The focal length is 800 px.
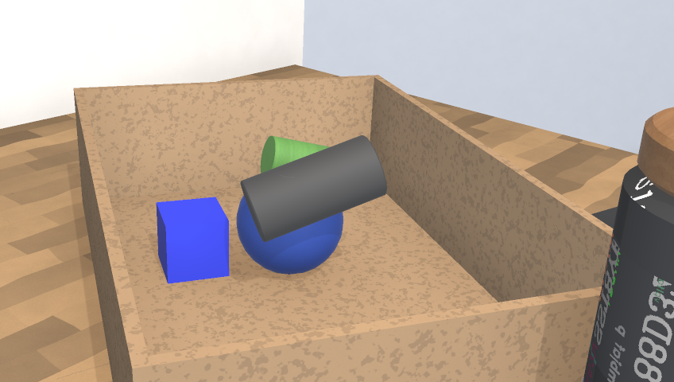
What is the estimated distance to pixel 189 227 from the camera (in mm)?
410

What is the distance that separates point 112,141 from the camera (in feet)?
1.646

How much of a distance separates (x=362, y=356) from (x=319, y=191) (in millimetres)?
132

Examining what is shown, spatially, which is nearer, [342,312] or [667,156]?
[667,156]

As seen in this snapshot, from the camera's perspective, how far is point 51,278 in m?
0.422

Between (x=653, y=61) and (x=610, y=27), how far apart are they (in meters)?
0.226

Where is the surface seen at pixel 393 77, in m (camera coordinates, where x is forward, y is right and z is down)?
(3.033, 0.214, -0.427)

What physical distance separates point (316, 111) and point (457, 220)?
14.0cm

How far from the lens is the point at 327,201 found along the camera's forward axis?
37.7cm

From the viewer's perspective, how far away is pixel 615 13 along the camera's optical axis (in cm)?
297.9

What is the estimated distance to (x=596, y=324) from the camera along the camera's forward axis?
0.259m

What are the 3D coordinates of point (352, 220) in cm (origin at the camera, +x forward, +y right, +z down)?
(50.2, 1.0, 1.8)

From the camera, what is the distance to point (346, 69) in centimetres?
301.3

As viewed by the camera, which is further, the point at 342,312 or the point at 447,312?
the point at 342,312

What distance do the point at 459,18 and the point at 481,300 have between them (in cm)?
266.1

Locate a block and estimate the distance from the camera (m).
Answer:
[192, 239], 0.413 m

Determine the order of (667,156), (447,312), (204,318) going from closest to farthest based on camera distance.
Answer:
(667,156), (447,312), (204,318)

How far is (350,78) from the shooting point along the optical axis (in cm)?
54.1
